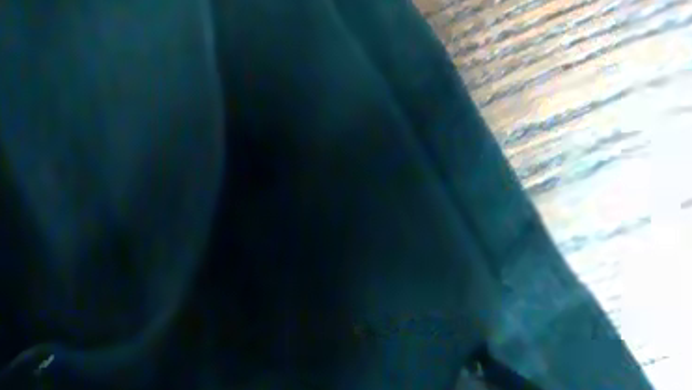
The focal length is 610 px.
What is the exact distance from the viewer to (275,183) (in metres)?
0.095

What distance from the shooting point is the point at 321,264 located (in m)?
0.098

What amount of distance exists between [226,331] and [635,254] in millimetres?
64

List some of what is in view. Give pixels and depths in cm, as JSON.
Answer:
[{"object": "cloth", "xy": [135, 112], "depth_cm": 9.4}]

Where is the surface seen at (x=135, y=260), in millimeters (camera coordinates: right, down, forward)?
(-36, 11, 101)

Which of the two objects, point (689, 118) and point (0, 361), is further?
point (0, 361)

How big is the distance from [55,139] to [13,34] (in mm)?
18

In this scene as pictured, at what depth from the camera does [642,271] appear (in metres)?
0.096

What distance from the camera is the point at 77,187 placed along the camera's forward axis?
99 mm

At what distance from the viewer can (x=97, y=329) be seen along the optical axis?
0.348 feet

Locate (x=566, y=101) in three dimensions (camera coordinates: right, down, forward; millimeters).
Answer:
(30, -13, 89)

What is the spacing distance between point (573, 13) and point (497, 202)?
28mm

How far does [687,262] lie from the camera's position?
3.73 inches

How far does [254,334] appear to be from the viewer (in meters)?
0.103

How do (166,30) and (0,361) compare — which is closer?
(166,30)

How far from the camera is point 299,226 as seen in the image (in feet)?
0.315

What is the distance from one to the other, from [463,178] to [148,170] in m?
0.050
